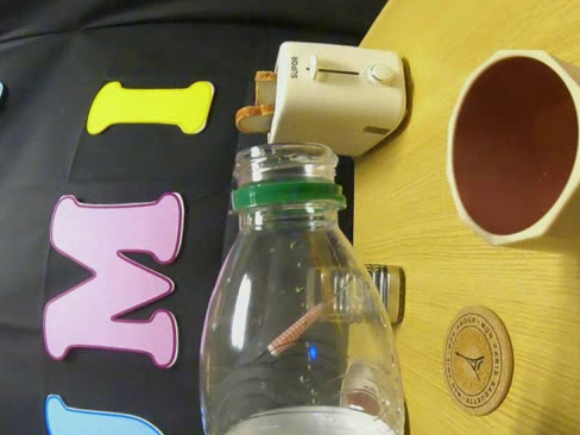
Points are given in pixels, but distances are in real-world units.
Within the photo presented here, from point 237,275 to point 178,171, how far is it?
0.676 metres

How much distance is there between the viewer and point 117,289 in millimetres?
650

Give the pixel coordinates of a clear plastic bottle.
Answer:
[303,334]

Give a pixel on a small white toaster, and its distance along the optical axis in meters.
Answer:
(338, 98), 0.423 meters

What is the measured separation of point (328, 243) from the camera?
10.4cm

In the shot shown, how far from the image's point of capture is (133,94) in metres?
0.799

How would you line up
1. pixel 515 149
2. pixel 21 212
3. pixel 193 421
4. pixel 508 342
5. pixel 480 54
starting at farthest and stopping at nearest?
1. pixel 21 212
2. pixel 193 421
3. pixel 480 54
4. pixel 508 342
5. pixel 515 149

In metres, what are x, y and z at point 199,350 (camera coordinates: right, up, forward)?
(-0.162, -0.255, 0.623)

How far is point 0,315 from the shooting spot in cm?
62.4

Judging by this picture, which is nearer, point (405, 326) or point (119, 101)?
point (405, 326)

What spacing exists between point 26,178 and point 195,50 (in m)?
0.506

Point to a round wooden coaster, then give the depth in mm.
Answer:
(478, 359), 250 mm

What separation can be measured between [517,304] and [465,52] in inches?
11.88

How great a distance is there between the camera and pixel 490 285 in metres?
0.269

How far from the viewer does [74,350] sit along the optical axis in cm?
61.0

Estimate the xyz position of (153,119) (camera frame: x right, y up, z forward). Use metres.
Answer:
(-0.286, 0.251, 0.777)

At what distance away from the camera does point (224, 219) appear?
70.6 centimetres

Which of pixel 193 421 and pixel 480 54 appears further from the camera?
pixel 193 421

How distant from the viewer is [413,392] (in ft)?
1.125

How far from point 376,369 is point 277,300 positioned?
3.4cm
